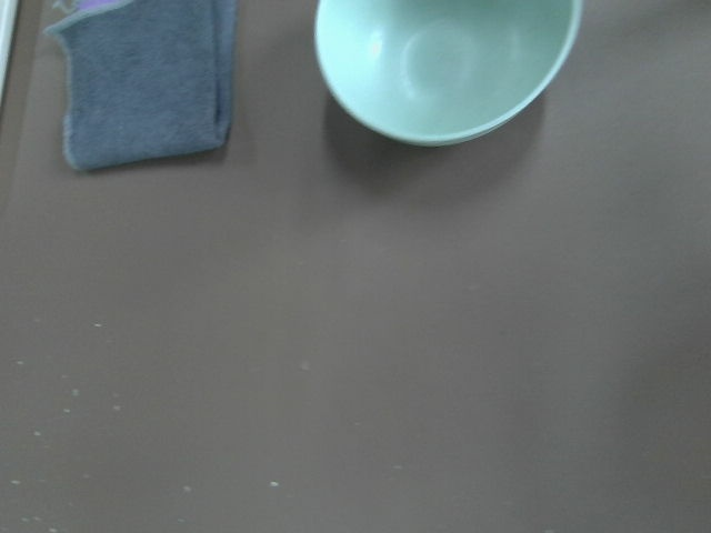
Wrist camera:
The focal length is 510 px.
- I'd like the distance from the camera to pixel (x=346, y=386).
A) 0.323 meters
B) 0.658 meters
- A
- I'm wondering how far pixel (x=117, y=147) is from pixel (x=378, y=27).
A) 0.041 meters
B) 0.198 meters
C) 0.090 meters
- B
- Which object, pixel (x=180, y=366) or pixel (x=532, y=208), has more distance to the camera?
A) pixel (x=180, y=366)
B) pixel (x=532, y=208)
- A
- Range to pixel (x=282, y=476)?
A) 0.197 meters
B) 0.118 meters
C) 0.329 meters
- C
- How far back from the lens is pixel (x=117, y=147)?
A) 0.671 meters
B) 0.195 meters
C) 1.246 meters
D) 0.362 meters
- D
- Please determine how far apart pixel (x=532, y=208) and pixel (x=346, y=386) are.
A) 0.328 meters
B) 0.158 meters
- B
